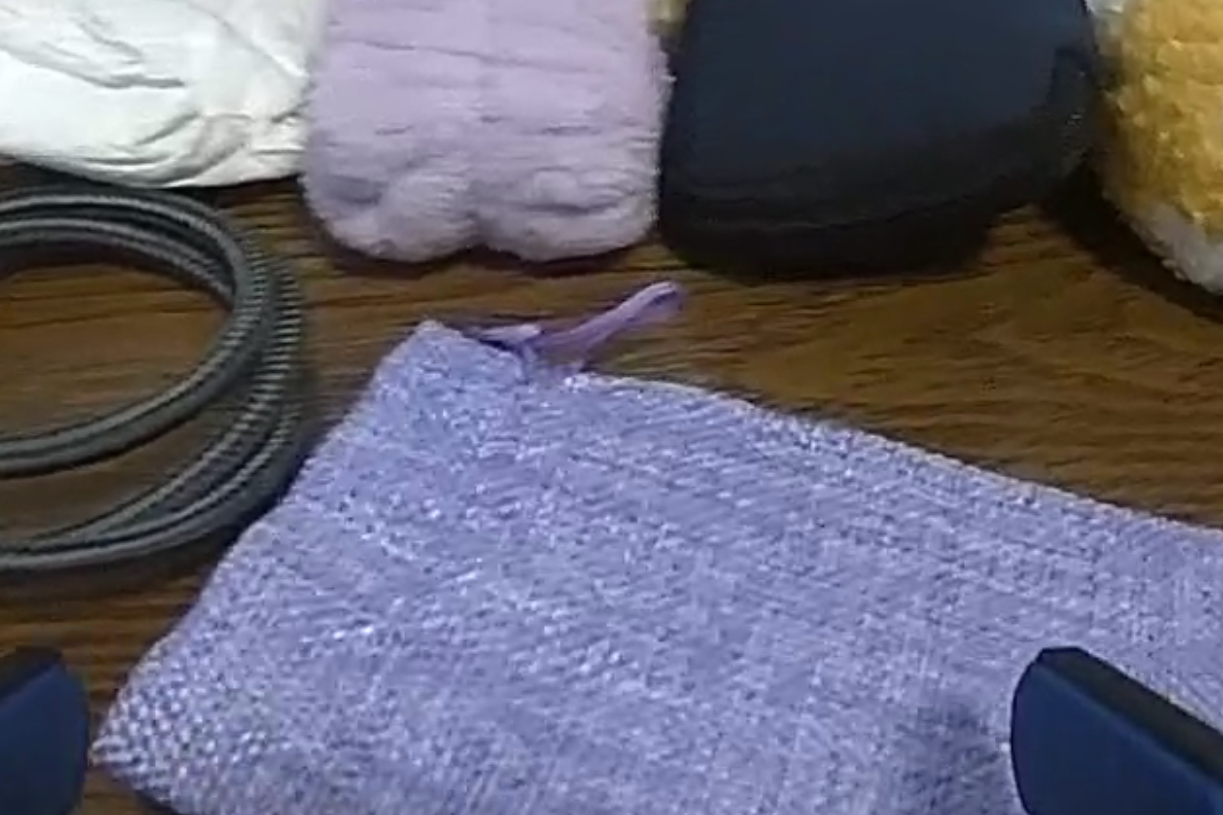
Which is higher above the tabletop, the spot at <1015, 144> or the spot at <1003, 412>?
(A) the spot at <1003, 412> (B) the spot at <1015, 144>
(B) the spot at <1015, 144>
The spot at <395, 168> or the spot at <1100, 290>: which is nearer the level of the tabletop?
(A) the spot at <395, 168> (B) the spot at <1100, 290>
(B) the spot at <1100, 290>
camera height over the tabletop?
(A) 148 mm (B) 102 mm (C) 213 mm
(A) 148 mm
